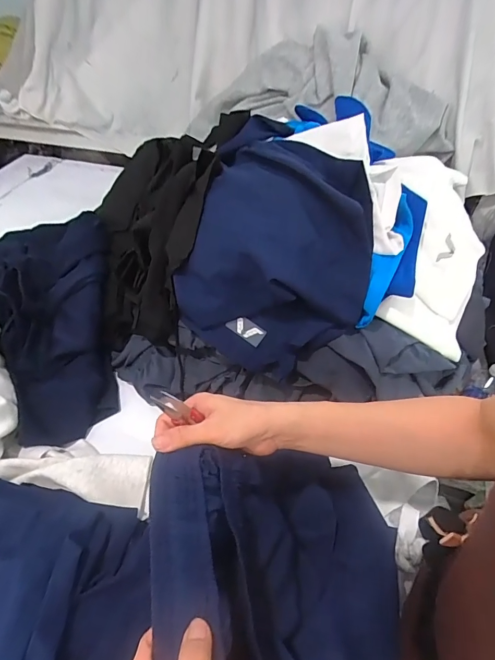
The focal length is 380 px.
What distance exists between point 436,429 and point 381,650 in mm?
244

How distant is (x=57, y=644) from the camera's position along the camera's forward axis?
354 millimetres

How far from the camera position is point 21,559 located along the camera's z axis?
410 millimetres

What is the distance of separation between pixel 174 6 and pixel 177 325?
900 millimetres

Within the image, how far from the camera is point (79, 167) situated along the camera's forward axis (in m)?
1.23

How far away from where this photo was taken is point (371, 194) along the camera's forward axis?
0.48 meters

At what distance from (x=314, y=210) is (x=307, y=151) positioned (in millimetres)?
112

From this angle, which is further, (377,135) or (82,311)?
(377,135)

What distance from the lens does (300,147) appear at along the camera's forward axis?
0.53m

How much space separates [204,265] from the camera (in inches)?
19.22

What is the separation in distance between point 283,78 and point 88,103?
629mm

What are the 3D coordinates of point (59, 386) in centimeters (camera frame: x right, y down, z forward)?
(-29.4, 9.0, 61.3)

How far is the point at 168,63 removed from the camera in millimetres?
1039

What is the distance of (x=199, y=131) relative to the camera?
3.370 ft

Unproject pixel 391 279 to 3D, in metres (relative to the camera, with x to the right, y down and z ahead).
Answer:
(0.181, -0.062, 0.471)

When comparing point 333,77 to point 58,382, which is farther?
point 333,77

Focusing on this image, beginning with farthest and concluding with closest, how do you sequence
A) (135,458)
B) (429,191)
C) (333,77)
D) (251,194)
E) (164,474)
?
(333,77)
(429,191)
(135,458)
(251,194)
(164,474)

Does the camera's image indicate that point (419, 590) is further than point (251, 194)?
No

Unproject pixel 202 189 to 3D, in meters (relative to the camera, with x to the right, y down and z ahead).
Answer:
(-0.063, -0.198, 0.558)

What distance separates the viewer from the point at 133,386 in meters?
0.65

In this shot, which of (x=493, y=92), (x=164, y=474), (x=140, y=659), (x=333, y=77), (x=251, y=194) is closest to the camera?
(x=140, y=659)

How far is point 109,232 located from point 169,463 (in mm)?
539

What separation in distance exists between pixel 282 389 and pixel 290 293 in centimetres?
16.9
